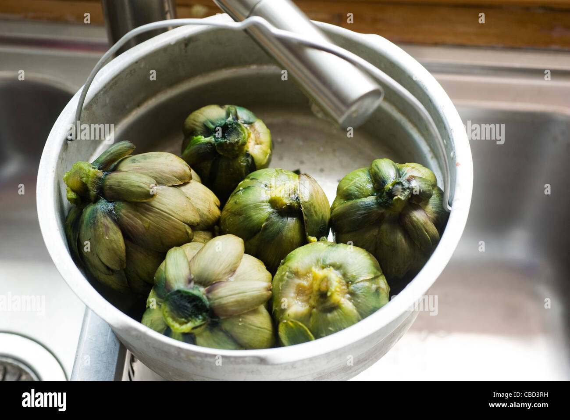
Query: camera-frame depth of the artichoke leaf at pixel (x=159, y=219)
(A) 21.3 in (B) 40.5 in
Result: (A)
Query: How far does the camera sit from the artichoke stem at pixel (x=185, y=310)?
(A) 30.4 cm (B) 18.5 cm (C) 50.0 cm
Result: (C)
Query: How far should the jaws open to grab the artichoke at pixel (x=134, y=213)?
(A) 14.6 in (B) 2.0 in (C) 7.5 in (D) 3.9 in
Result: (D)
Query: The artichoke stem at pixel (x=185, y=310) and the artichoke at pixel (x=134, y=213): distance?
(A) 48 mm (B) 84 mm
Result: (B)
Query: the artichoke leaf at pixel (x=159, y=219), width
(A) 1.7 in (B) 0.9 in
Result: (A)
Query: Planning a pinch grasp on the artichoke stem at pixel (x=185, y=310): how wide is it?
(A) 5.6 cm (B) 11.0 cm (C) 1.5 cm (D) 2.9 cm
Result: (D)
